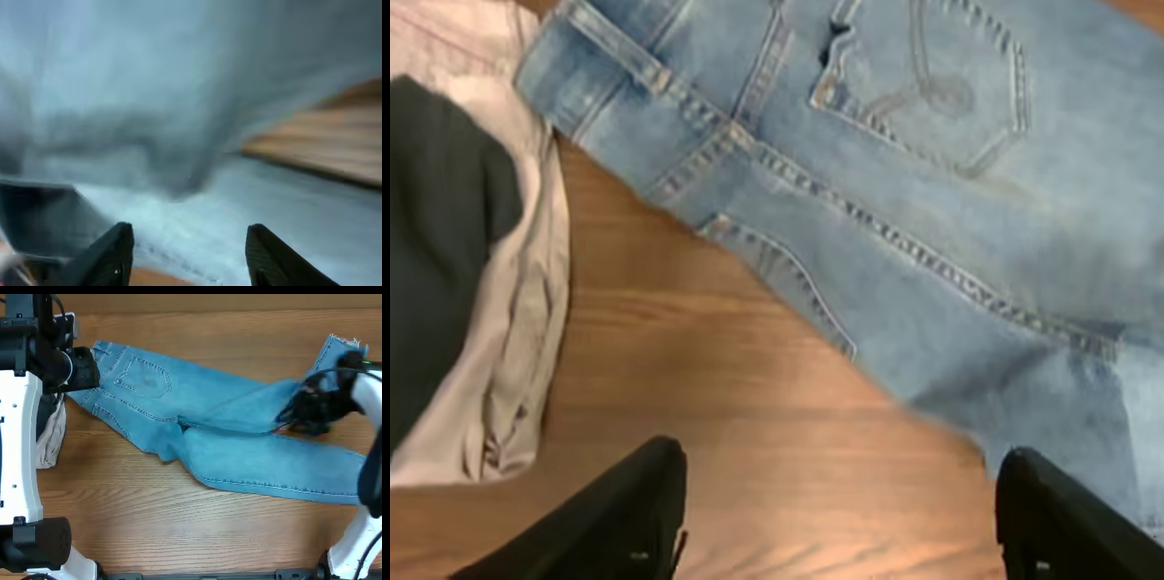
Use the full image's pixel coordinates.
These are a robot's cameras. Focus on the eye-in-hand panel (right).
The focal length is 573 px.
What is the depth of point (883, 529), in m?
0.379
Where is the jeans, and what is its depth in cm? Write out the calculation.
Position in the image: (987, 176)
Endpoints: (916, 410), (1123, 15)
Size in the image = √((1123 − 916)² + (410 − 15)²) = 446 px
Real size ≈ 30.0 cm
Depth = focal length × real size ÷ size in the image = 573 × 30.0 ÷ 446 = 38.5 cm
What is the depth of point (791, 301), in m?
0.362
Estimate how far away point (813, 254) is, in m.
0.362
